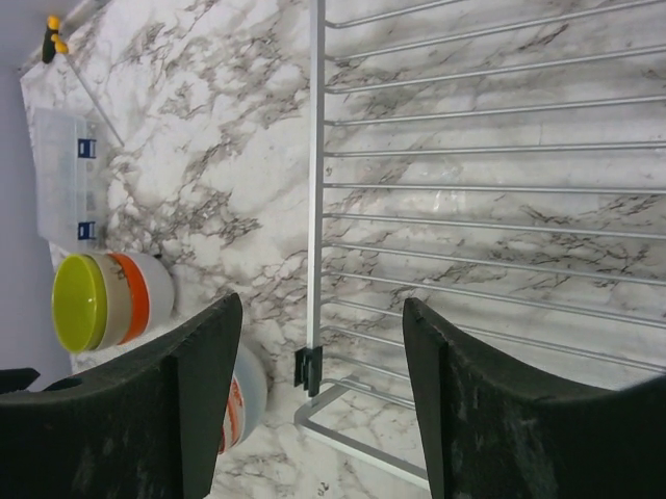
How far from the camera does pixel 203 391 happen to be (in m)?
0.11

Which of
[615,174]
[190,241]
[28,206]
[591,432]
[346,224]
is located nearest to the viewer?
[591,432]

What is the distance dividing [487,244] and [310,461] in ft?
0.99

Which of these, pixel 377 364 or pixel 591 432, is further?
pixel 377 364

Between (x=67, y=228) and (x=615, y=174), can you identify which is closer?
(x=615, y=174)

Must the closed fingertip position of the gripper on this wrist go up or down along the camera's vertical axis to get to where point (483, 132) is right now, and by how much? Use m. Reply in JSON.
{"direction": "up", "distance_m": 0.107}

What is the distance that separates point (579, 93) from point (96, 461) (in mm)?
307

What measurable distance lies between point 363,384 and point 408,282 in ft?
0.37

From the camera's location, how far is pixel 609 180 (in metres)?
0.26

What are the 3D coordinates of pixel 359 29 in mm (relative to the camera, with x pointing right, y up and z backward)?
(20, 187, -340)

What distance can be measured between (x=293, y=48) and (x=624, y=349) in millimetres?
362

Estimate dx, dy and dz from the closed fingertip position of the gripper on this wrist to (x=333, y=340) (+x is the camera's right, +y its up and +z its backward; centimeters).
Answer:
(0.3, -6.7, -25.0)

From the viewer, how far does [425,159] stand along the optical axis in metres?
0.32

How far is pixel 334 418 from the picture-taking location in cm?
41.1

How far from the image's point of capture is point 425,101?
0.32 meters

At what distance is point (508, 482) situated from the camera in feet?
0.21

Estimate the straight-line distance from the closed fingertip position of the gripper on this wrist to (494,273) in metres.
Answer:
0.20

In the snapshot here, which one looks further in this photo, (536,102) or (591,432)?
(536,102)

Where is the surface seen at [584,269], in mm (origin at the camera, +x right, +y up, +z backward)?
(166, -12, -271)

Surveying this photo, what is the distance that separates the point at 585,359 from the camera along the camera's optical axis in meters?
0.28

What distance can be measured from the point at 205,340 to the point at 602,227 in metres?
0.26

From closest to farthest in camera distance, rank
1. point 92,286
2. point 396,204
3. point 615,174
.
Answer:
point 615,174 < point 396,204 < point 92,286

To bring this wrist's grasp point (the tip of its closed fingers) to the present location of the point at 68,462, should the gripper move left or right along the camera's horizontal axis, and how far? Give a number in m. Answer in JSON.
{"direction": "left", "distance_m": 0.032}

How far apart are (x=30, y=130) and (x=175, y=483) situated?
0.86m

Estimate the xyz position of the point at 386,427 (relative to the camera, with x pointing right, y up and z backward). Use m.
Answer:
(0.047, -0.163, -0.377)

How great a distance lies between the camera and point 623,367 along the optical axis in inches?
10.42

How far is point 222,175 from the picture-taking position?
0.46 meters
